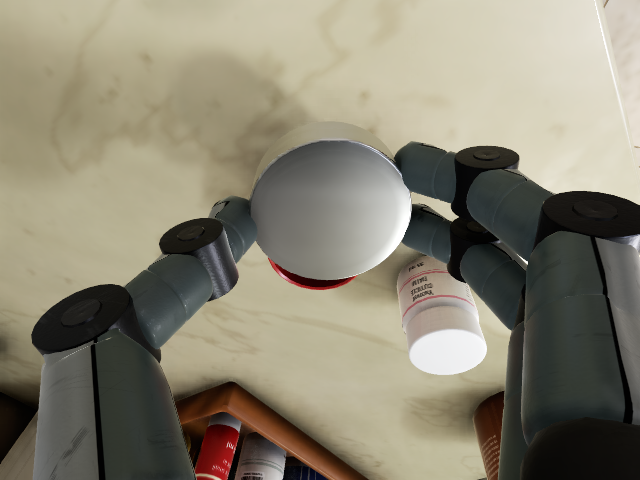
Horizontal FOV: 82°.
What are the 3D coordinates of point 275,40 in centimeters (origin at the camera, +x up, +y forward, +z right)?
(9.5, 17.5, -2.1)

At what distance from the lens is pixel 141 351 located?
0.074 metres

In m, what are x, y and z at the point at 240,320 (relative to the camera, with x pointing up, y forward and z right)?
(-0.066, 0.302, -0.066)

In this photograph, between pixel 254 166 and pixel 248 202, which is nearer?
pixel 248 202

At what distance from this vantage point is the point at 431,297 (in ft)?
0.710

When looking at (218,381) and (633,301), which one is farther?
(218,381)

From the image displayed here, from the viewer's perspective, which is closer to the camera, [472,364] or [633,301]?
[633,301]

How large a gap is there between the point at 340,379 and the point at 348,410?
0.185ft

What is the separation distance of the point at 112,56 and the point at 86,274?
0.171 meters

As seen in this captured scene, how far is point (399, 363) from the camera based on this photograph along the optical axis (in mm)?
322

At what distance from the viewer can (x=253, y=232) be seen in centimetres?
12.0

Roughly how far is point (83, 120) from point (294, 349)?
0.228m

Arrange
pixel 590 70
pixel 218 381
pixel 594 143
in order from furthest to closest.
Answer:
pixel 218 381, pixel 594 143, pixel 590 70

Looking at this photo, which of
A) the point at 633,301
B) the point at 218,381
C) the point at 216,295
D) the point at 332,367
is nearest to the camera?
the point at 633,301

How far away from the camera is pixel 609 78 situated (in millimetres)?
174

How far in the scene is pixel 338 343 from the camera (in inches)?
12.25

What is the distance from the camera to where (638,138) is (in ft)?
3.350

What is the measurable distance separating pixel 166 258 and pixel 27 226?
23.1 cm

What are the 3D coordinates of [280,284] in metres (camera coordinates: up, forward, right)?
(-0.033, 0.273, -0.029)

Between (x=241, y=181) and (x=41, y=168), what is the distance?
0.412ft

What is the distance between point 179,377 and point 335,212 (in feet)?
1.039

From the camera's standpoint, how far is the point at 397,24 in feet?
0.548

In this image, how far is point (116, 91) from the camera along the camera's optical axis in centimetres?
19.5
